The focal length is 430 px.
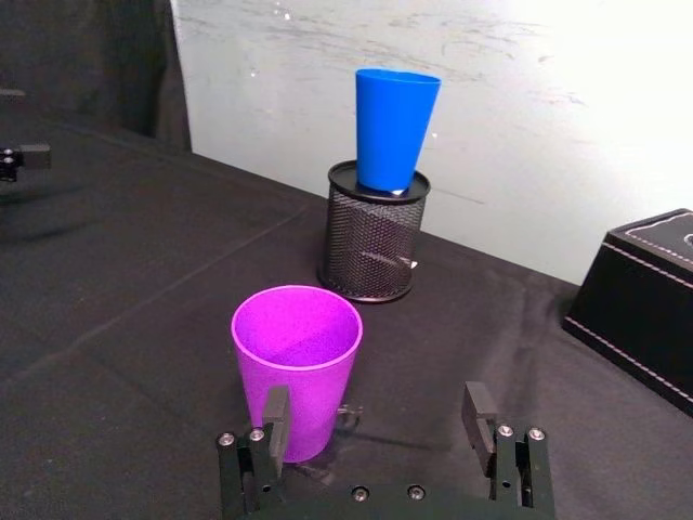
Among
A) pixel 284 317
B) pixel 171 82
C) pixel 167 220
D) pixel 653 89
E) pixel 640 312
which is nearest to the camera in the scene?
pixel 284 317

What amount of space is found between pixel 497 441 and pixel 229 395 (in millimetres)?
180

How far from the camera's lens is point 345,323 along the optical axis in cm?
22.8

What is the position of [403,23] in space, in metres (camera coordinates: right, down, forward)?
(0.091, -0.376, 0.671)

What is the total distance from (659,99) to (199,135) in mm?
910

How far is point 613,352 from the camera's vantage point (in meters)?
0.332

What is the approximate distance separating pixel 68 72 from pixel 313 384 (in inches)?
34.35

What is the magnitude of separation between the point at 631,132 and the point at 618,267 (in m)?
0.359

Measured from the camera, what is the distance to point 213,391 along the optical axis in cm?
26.8

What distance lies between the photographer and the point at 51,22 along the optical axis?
73.1cm

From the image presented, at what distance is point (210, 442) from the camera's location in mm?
237

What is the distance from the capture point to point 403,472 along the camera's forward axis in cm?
23.6

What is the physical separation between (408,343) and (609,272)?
16.2cm

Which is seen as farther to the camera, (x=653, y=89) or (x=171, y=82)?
(x=171, y=82)

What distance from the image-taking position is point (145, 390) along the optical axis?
0.262 metres

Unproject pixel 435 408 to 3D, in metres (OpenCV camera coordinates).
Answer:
(0.059, 0.096, 0.276)

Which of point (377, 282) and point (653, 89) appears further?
point (653, 89)

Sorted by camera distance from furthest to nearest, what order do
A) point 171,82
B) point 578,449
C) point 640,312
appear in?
point 171,82
point 640,312
point 578,449

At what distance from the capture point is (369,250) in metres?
0.342

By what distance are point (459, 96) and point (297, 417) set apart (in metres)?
0.610

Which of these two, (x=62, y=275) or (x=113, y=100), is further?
(x=113, y=100)

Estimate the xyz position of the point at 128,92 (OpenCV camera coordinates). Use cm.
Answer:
(-45.5, -35.2, 88.4)

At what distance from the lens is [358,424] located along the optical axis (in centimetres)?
25.9
